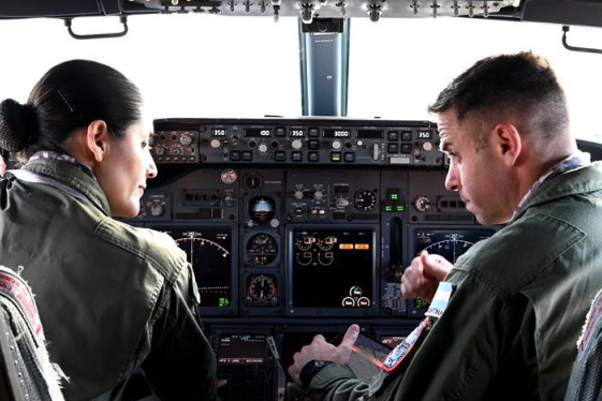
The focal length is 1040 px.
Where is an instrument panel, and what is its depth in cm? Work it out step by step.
Position in the image: (304, 214)
Endpoints: (142, 204), (490, 228)
Size in the image = √((490 − 142)² + (228 − 204)²) = 349 px
Actual size ≈ 91.2 cm
Depth = focal length × actual size ÷ size in the image = 1040 × 91.2 ÷ 349 = 271.8 cm
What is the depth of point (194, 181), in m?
2.71
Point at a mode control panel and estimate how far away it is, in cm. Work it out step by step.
Position in the image: (299, 143)
Endpoints: (157, 140), (439, 146)
Size in the image = √((439 − 157)² + (146 − 140)²) = 282 px
Actual size ≈ 71.3 cm
Depth = focal length × actual size ÷ size in the image = 1040 × 71.3 ÷ 282 = 263.0 cm
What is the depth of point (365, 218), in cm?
271.4
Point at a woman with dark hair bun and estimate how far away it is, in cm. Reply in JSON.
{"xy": [99, 270], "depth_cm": 172.0}
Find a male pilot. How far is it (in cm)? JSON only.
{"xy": [490, 303], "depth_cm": 166.4}
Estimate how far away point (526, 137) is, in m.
1.85
